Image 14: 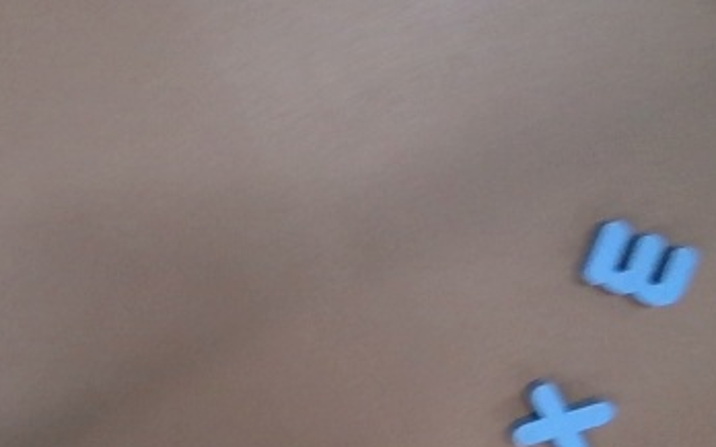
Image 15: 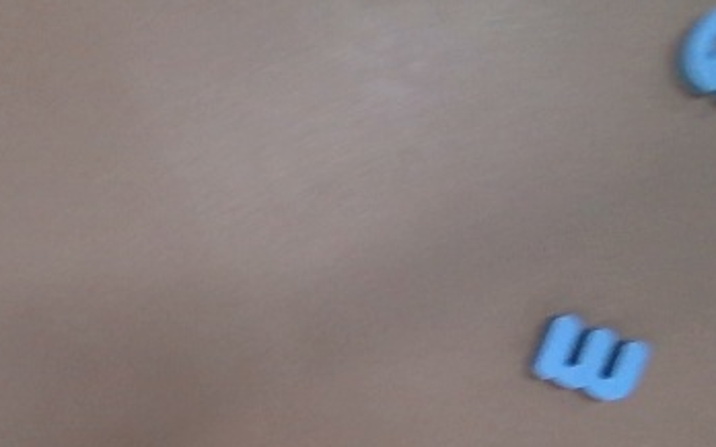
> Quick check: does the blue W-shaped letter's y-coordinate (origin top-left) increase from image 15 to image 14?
no
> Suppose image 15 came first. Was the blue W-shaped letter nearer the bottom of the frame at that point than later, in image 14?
yes
